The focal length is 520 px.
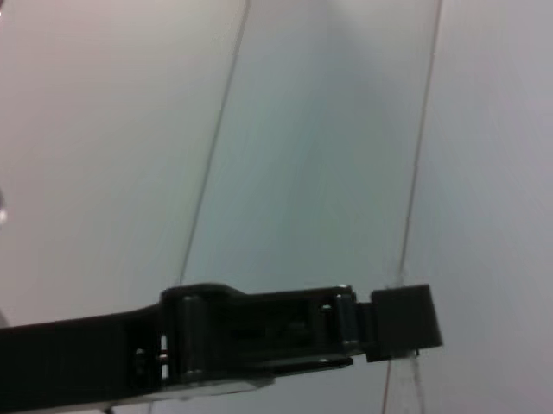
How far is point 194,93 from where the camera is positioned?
88.3 centimetres

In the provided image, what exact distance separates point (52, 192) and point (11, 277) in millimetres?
127

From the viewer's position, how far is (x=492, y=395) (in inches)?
17.94

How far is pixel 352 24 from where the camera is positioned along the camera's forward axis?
741 millimetres

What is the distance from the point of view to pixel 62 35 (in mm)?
760

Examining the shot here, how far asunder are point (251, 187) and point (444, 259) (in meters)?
0.350

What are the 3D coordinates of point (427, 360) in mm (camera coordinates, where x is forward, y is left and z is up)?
(509, -140, -147)

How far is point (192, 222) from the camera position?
2.875 ft

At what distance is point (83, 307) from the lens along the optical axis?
2.495 feet

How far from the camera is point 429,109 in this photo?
1.980 ft

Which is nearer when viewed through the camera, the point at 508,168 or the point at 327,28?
the point at 508,168

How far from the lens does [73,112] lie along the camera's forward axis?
0.768m

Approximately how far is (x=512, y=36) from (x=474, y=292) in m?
0.269

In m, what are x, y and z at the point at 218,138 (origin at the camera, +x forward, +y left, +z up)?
(0.897, 0.110, 0.120)

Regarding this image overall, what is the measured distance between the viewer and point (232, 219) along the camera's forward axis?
812 mm

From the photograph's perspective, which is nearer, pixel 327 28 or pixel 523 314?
pixel 523 314

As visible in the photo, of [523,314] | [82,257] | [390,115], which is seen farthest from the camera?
[82,257]

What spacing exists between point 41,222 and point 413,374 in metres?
0.532

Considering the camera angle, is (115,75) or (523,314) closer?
(523,314)

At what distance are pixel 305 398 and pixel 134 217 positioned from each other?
393 millimetres

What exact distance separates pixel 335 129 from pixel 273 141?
12.4 cm

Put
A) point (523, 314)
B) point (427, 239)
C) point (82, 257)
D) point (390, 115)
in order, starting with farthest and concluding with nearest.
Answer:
point (82, 257)
point (390, 115)
point (427, 239)
point (523, 314)

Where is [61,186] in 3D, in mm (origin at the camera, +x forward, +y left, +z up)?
(754, 315, 31)
